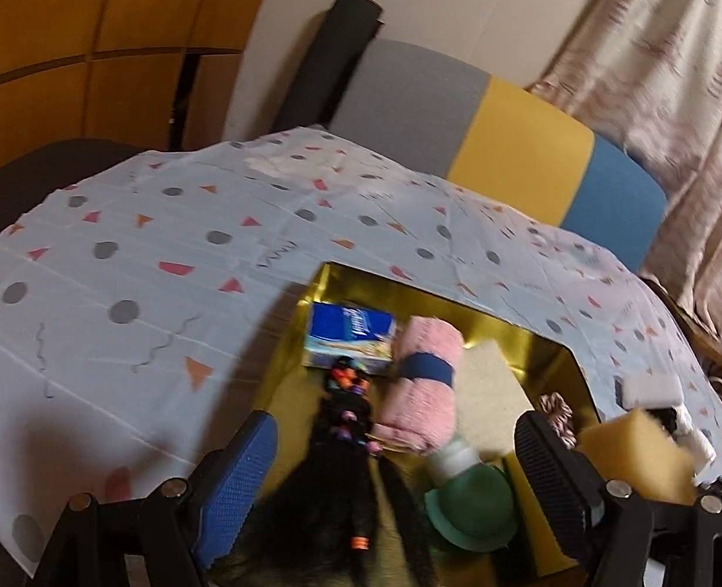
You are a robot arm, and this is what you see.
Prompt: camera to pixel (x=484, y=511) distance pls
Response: 18.9 centimeters

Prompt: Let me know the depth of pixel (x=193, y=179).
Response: 48.8 centimeters

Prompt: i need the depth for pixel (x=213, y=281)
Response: 33.0 centimeters

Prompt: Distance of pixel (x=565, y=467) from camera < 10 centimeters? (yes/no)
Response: yes

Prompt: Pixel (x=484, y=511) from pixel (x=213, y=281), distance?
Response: 30.1 centimeters

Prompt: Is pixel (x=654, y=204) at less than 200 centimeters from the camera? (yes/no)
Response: yes

